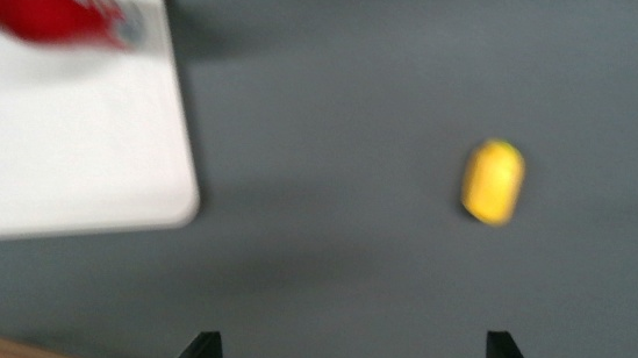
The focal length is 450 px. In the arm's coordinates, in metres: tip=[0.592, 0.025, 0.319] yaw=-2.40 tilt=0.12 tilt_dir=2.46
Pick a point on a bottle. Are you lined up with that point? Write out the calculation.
Bottle: pixel (64, 12)
Going straight down, the gripper lands at: (363, 161)
Error right in the image ≈ -0.217 m
Error up in the image ≈ 0.141 m
Image right, in the arm's axes = (cos(yaw), sin(yaw)) = (cos(-2.40), sin(-2.40)) = (-0.737, -0.675)
Image up, in the arm's axes = (-sin(yaw), cos(yaw)) = (0.675, -0.737)
Move = error right × image right + error up × image up = -0.217 × (-0.737, -0.675) + 0.141 × (0.675, -0.737) = (0.255, 0.043) m
New position = tip + move = (0.592, 0.025) + (0.255, 0.043) = (0.847, 0.068) m
Distance to move = √(0.255² + 0.043²) = 0.259 m
Lined up (within 0.02 m)? 0.259 ≥ 0.02, so no
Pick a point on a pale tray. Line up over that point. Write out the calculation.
Pale tray: pixel (94, 151)
Going straight down, the gripper lands at: (363, 161)
Error right in the image ≈ -0.277 m
Error up in the image ≈ 0.019 m
Image right, in the arm's axes = (cos(yaw), sin(yaw)) = (cos(-2.40), sin(-2.40)) = (-0.737, -0.675)
Image up, in the arm's axes = (-sin(yaw), cos(yaw)) = (0.675, -0.737)
Move = error right × image right + error up × image up = -0.277 × (-0.737, -0.675) + 0.019 × (0.675, -0.737) = (0.217, 0.173) m
New position = tip + move = (0.592, 0.025) + (0.217, 0.173) = (0.809, 0.198) m
Distance to move = √(0.217² + 0.173²) = 0.278 m
Lined up to begin with (within 0.02 m)? 0.278 ≥ 0.02, so no
